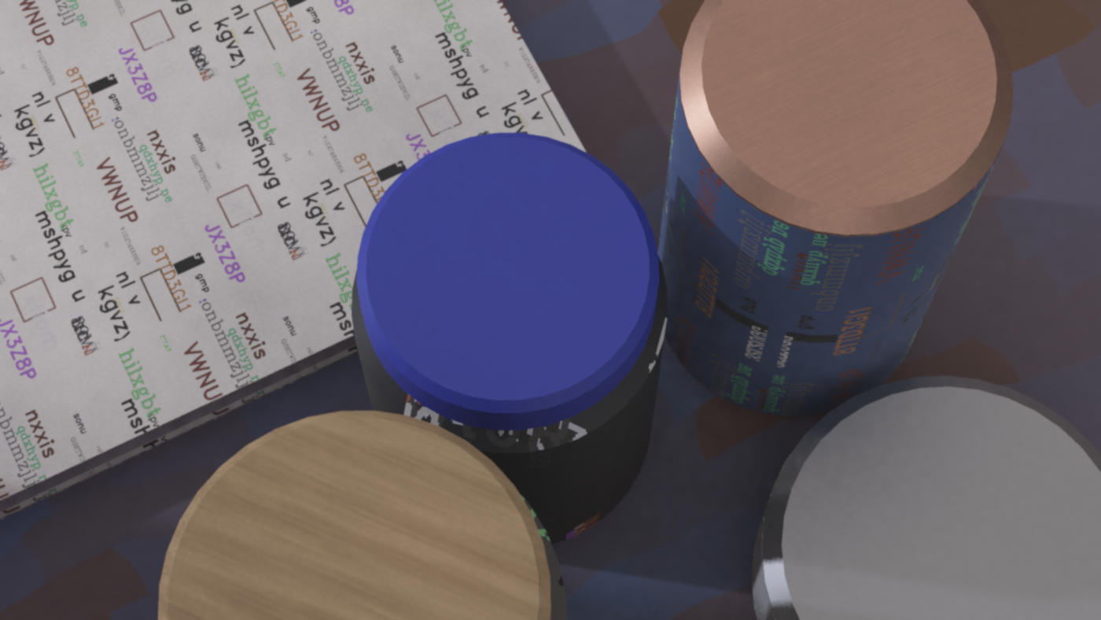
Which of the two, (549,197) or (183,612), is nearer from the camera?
(183,612)

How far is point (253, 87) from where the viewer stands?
1.780 ft

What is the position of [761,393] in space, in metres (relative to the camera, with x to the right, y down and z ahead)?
(0.050, 0.020, 0.507)

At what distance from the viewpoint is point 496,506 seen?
0.372m

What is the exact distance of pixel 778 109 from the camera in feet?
1.373

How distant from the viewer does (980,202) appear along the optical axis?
0.545 meters

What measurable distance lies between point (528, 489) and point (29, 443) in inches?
5.08

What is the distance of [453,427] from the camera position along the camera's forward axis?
17.06 inches

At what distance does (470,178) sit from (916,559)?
13.4cm

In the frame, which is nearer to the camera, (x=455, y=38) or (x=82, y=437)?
(x=82, y=437)

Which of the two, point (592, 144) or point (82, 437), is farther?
point (592, 144)

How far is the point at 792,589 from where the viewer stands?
0.473m

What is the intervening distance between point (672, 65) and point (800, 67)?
0.139 meters

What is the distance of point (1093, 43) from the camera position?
0.561m

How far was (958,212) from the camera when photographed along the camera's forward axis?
1.394ft

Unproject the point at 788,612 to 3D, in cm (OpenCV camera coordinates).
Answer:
(5.2, 6.7, 47.3)

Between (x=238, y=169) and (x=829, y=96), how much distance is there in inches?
6.90
